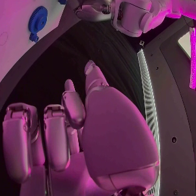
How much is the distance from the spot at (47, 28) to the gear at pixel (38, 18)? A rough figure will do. 0.1 m
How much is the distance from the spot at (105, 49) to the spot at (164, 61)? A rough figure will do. 1.6 m
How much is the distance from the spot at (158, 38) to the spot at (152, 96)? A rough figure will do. 1.9 m
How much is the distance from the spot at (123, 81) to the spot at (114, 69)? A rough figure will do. 0.2 m
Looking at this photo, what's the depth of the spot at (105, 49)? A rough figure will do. 1.3 m
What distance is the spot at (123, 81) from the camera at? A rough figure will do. 1.4 m
